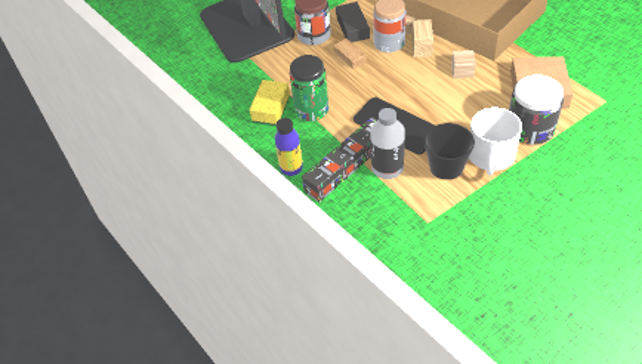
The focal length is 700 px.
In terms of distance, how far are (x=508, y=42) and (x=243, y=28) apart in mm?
575

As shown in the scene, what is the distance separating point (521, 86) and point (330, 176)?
1.227 ft

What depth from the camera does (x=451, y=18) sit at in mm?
1497

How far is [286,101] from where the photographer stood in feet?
4.79

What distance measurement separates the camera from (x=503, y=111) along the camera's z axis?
4.330 ft

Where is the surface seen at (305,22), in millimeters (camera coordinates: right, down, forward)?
(-34, -346, 1516)

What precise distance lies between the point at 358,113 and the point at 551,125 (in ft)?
1.15

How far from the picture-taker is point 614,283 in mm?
1191

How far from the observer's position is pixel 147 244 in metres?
1.71

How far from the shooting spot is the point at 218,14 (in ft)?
5.42

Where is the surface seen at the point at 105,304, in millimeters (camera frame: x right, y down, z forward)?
(-670, 384, 2137)

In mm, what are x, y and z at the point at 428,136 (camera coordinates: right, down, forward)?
(190, -83, 1304)

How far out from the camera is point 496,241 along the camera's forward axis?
1246 mm

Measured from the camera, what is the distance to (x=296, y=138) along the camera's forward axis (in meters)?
1.29

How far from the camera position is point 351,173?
1346 millimetres
